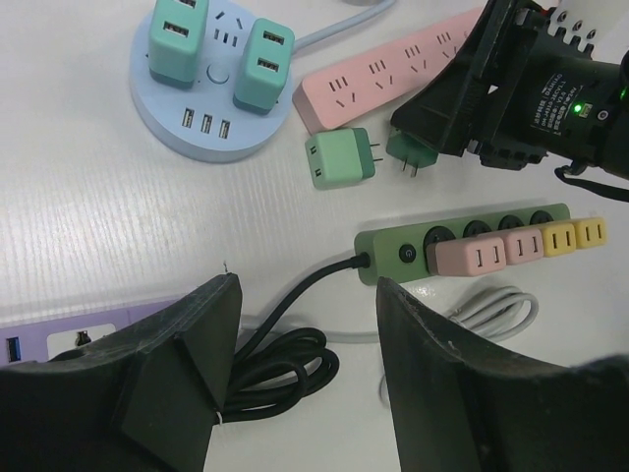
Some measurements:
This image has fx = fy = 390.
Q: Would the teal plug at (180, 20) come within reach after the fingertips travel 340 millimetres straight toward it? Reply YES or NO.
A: YES
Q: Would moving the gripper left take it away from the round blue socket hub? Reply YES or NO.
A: NO
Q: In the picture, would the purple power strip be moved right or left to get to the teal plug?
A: right
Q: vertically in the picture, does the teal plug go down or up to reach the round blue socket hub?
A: down
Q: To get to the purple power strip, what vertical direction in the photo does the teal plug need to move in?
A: down
